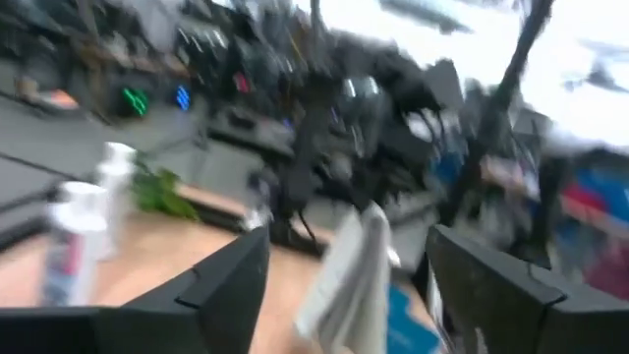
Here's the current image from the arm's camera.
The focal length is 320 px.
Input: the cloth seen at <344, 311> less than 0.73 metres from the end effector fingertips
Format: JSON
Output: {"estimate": true}
